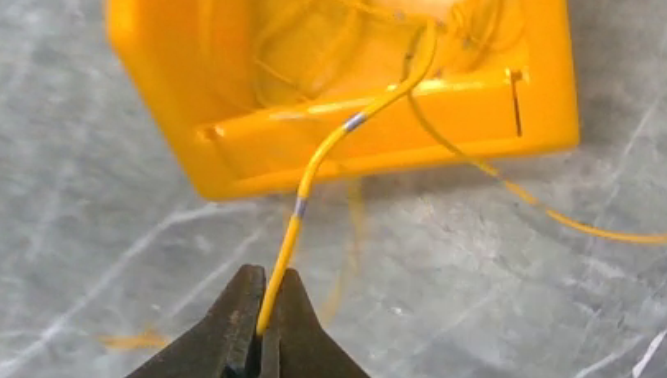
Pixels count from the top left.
Of the spot at pixel <657, 341> and the spot at pixel <112, 373>, the one farther from the camera is the spot at pixel <112, 373>.
The distance separating the spot at pixel <554, 38> and the spot at pixel <211, 140> is roughly 10.3 cm.
The picture puts the spot at pixel <82, 319> at a depth of 27.8 cm.
From the viewpoint of this photo, the spot at pixel <492, 186> is 23.6 cm away.
